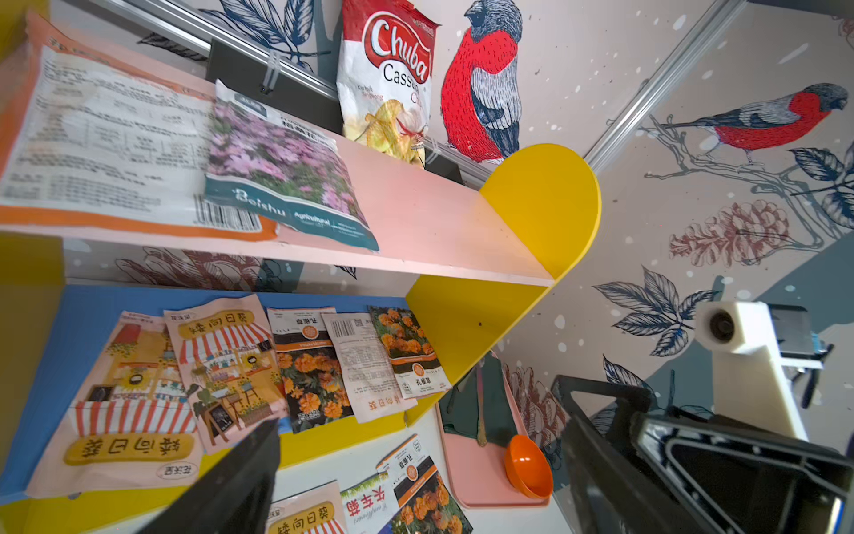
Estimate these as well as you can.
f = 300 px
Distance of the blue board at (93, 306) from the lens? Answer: 0.33 meters
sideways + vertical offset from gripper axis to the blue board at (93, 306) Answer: left by 0.37 meters, down by 0.11 meters
